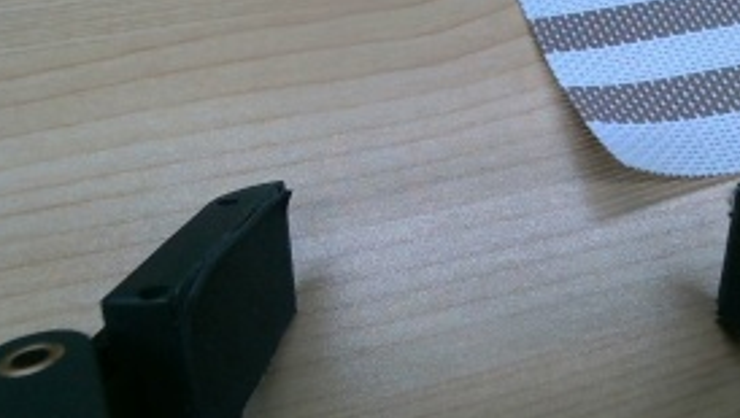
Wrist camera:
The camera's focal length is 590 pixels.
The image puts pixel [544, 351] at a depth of 9.8 centimeters.
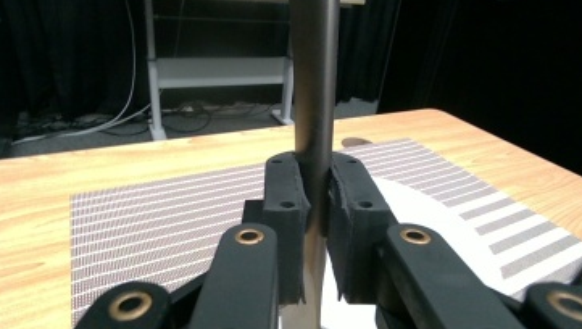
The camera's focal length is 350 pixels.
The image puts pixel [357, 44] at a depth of 234.6 centimeters.
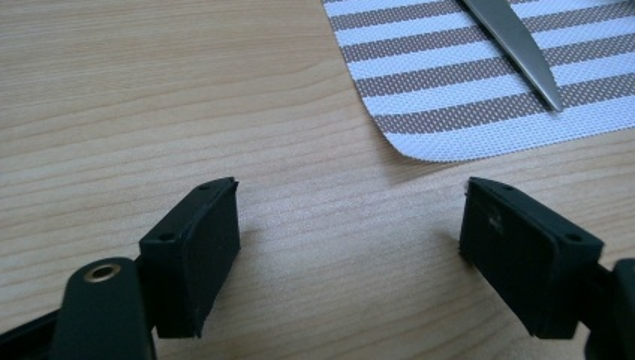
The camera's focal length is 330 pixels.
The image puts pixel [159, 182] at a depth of 11.7 centimeters.
